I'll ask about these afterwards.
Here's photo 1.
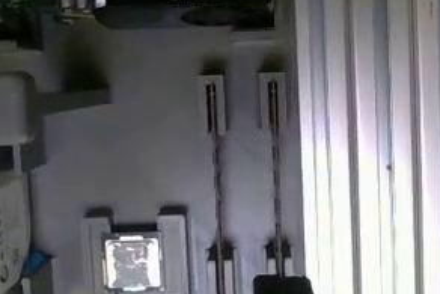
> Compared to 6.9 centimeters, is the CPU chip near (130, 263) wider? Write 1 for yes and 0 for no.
0
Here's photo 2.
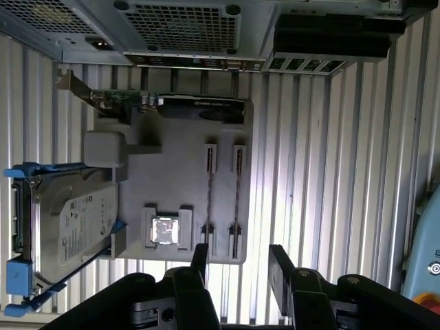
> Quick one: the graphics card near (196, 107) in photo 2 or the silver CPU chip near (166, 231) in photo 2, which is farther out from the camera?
silver CPU chip
